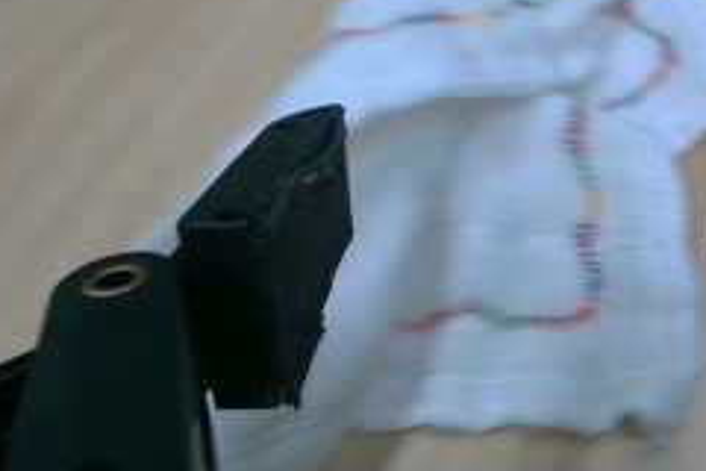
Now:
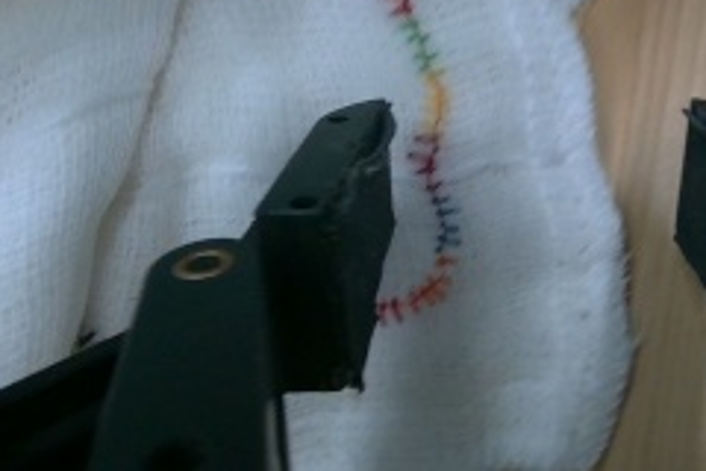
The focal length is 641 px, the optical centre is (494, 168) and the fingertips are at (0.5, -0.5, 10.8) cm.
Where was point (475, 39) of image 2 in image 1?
[616, 172]
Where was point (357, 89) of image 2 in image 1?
[547, 194]
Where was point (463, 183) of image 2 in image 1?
[607, 254]
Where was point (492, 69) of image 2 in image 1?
[626, 189]
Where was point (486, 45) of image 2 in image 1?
[623, 176]
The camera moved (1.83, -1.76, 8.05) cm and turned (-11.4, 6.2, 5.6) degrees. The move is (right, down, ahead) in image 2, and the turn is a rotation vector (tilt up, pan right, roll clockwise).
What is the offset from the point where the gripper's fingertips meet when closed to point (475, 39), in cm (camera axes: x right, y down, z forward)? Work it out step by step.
Match in image 1: (616, 172)
Lens distortion: small
Without the rotation = (616, 172) rotated by (11.4, -6.2, -5.6) degrees = (540, 35)
Parallax in x = 540 - 475 = 65 px
Pixels from centre = 540 - 494 = 46 px
Depth = (focal length * move right - pixels from centre * move ahead) / parallax = (641 * 1.83 - 46 * 8.05) / 65 = (1173.03 - 370.3) / 65 = 802.73 / 65 = 12.3 cm
Right of the camera = (x - centre x) * depth / focal length = (475 - 494) * 12.3 / 641 = -0.4 cm
Down from the camera = (y - centre y) * depth / focal length = (39 - 168) * 12.3 / 641 = -2.5 cm
Offset = (right, down, depth) - fingertips = (-0.4, -2.5, 12.3) - (0.5, -0.5, 10.8) = (-0.9, -2.0, 1.5) cm
Would closing now pinch that exact spot? no
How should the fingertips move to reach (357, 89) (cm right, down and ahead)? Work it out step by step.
Match in image 1: (547, 194)
Lens distortion: small
Without the rotation = (547, 194) rotated by (11.4, -6.2, -5.6) degrees = (474, 64)
Parallax in x = 474 - 357 = 117 px
Pixels from centre = 474 - 494 = -20 px
Depth = (focal length * move right - pixels from centre * move ahead) / parallax = (641 * 1.83 - (-20) * 8.05) / 117 = (1173.03 - (-161)) / 117 = 1334.03 / 117 = 11.4 cm
Right of the camera = (x - centre x) * depth / focal length = (357 - 494) * 11.4 / 641 = -2.4 cm
Down from the camera = (y - centre y) * depth / focal length = (89 - 168) * 11.4 / 641 = -1.4 cm
Offset = (right, down, depth) - fingertips = (-2.4, -1.4, 11.4) - (0.5, -0.5, 10.8) = (-2.9, -0.9, 0.6) cm
Would closing now pinch that exact spot? maybe
